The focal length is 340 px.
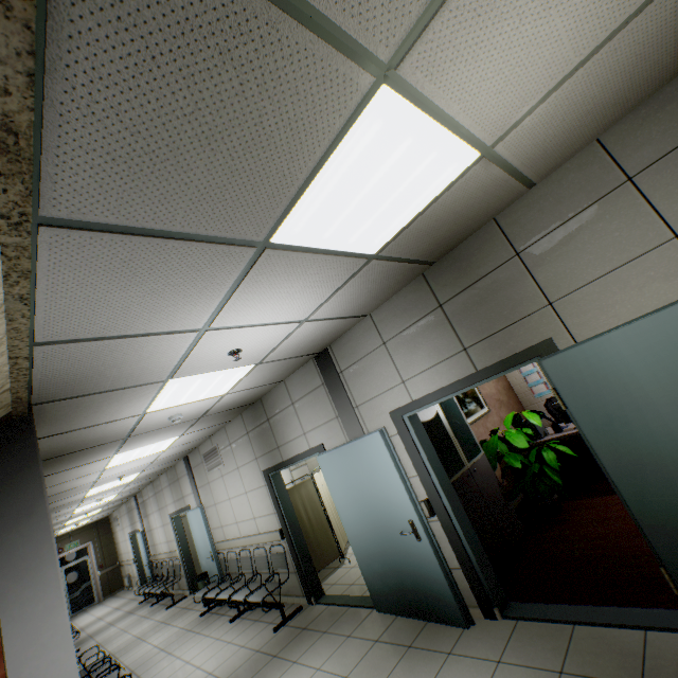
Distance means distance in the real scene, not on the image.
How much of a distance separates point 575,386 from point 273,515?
525 centimetres

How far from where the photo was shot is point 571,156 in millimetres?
2477

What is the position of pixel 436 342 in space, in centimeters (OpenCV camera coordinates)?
(99, 4, 344)

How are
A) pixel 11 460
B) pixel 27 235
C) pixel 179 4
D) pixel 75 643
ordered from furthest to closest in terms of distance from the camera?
pixel 75 643 → pixel 11 460 → pixel 27 235 → pixel 179 4

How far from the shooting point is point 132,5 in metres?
0.83

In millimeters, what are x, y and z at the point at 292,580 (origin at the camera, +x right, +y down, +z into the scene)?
(-781, 4082, 5742)

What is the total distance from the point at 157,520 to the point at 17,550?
415 inches

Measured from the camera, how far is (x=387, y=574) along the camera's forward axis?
405 centimetres

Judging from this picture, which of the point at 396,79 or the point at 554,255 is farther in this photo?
the point at 554,255

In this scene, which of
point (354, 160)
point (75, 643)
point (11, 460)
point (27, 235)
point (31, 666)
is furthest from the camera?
point (75, 643)

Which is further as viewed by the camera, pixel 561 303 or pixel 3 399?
pixel 561 303

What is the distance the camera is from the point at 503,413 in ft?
22.6

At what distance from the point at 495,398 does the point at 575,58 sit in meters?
6.28

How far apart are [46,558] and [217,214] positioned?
2.49 m

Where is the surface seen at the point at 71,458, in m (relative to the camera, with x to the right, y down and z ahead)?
(-3.41, 1.52, 4.32)

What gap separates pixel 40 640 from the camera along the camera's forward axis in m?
2.04

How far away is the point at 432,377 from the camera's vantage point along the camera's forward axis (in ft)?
11.5

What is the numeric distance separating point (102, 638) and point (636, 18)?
1415 cm

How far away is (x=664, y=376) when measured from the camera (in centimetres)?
219

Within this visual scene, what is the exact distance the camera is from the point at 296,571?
565 centimetres

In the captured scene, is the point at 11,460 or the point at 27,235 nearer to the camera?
the point at 27,235

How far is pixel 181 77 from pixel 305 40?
40 centimetres

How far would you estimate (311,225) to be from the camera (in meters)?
1.94
